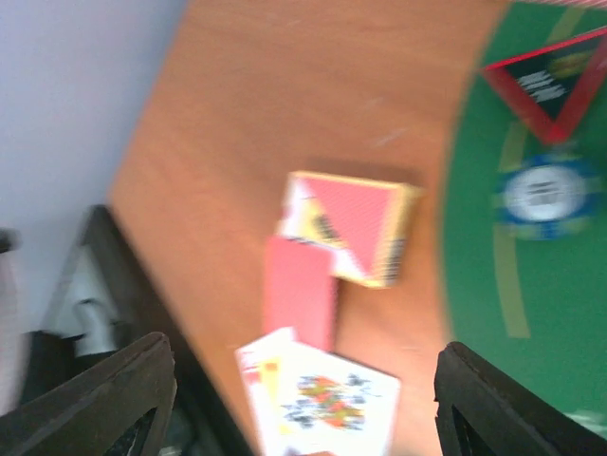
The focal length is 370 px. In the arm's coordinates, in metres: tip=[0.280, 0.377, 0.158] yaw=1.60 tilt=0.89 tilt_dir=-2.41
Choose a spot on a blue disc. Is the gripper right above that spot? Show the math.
Blue disc: at (546, 199)
Where the gripper would land: (472, 327)
Offset right in the picture ≈ 0.043 m
Offset up in the picture ≈ 0.063 m
Picture right, in the arm's axes = (cos(yaw), sin(yaw)) = (cos(1.60), sin(1.60)) = (-0.029, 1.000)
Picture up, in the arm's axes = (-sin(yaw), cos(yaw)) = (-1.000, -0.029)
Move = offset right × picture right + offset up × picture up = 0.043 × (-0.029, 1.000) + 0.063 × (-1.000, -0.029) = (-0.064, 0.041) m
Goal = tip + move = (0.280, 0.377) + (-0.064, 0.041) = (0.216, 0.418) m
Distance to move = √((-0.064)² + 0.041²) = 0.076 m
Lined up (within 0.02 m)? 0.076 ≥ 0.02, so no
